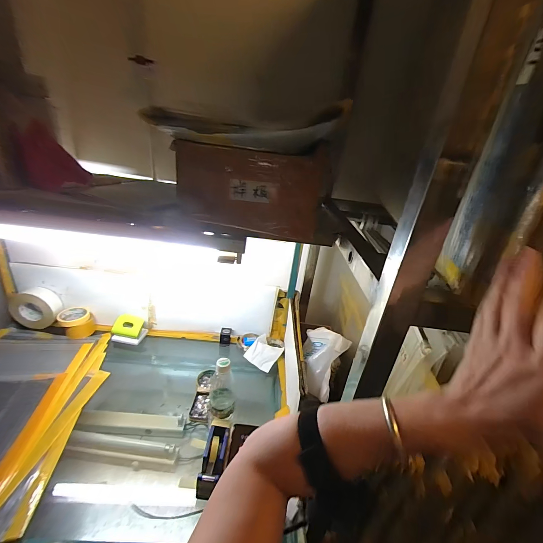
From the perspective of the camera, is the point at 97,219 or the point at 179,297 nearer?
the point at 97,219

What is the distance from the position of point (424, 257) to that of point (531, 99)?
164mm

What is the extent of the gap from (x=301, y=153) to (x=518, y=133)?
28.5cm

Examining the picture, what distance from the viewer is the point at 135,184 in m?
0.92

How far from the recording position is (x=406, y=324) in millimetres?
342

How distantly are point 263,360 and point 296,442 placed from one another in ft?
2.42

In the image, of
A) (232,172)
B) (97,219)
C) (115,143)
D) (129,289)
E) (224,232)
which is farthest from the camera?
(129,289)

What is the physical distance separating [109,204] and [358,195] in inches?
30.52

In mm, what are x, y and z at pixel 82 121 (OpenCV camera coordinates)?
(-678, -539, 1002)

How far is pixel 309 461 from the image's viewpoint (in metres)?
0.27

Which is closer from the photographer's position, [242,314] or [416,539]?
[416,539]

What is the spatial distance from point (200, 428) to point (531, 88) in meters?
1.11

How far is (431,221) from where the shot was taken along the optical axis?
0.29 m

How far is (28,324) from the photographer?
1104mm

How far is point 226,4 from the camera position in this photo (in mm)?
757

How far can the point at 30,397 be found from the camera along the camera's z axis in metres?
0.84

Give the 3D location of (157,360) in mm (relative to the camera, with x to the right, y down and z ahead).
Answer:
(-497, 389, 1219)

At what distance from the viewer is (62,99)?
898 mm

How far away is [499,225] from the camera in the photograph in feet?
0.91

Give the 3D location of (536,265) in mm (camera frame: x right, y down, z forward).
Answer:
(228, -5, 239)

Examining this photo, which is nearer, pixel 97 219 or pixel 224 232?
pixel 224 232

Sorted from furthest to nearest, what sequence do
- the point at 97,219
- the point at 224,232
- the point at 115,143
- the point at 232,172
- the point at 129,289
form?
the point at 129,289
the point at 115,143
the point at 97,219
the point at 224,232
the point at 232,172

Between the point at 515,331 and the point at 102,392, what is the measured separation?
4.701 feet
